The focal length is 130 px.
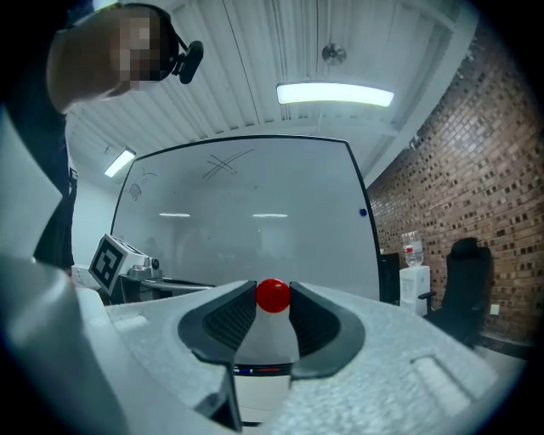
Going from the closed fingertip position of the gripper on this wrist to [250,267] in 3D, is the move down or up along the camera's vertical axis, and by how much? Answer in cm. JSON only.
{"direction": "down", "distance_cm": 9.4}

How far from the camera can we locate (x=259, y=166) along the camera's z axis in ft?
1.550

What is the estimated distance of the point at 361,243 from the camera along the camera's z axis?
39.9 cm

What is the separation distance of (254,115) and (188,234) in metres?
1.757

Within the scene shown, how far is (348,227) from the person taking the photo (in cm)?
41.5

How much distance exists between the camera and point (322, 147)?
51.7 centimetres

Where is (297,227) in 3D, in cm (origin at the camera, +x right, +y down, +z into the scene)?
(8.0, 2.8, 41.0)

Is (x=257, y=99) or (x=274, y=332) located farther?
(x=257, y=99)

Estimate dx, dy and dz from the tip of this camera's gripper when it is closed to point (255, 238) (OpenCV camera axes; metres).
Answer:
(-0.049, 0.009, 0.289)

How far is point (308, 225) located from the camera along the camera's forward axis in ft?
1.354

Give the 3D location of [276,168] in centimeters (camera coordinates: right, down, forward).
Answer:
(1.3, -19.1, 47.2)

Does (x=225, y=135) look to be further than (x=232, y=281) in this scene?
Yes

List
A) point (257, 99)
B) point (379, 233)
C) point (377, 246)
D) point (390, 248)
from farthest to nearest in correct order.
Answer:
point (379, 233) > point (390, 248) > point (257, 99) > point (377, 246)

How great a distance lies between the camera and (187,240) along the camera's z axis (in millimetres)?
384

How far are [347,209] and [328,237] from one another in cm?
13.5

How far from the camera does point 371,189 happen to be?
233.5 centimetres

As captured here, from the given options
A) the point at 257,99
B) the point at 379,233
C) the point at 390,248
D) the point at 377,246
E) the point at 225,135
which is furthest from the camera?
the point at 379,233

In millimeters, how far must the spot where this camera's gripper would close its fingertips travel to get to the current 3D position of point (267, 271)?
282

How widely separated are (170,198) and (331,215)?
2.018ft

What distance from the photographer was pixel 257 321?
32.2cm

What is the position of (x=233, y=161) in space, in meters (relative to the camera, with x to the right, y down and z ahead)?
(-0.160, -0.231, 0.478)

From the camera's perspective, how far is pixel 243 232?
0.400m

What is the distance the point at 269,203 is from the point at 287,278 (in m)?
0.246

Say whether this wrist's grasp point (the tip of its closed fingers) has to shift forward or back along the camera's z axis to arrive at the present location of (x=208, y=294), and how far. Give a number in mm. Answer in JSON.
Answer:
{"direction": "back", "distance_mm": 33}

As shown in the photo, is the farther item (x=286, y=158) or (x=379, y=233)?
(x=379, y=233)

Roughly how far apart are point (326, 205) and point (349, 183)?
6.05 inches

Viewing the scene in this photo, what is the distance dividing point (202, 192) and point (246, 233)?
0.753 feet
